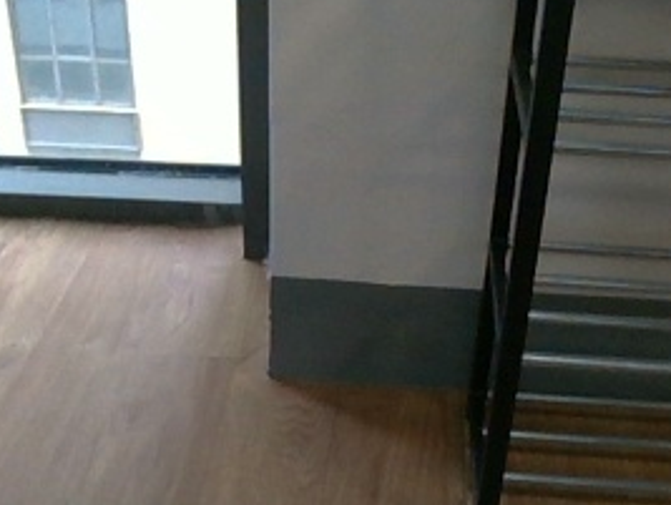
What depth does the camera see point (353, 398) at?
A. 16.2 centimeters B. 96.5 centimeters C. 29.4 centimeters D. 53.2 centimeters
B
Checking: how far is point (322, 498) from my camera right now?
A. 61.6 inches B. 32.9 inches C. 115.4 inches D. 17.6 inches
B
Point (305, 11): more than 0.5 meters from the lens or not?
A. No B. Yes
B
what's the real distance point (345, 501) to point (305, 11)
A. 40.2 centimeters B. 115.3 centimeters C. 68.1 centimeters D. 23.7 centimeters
A
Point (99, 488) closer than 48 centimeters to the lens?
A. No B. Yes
A
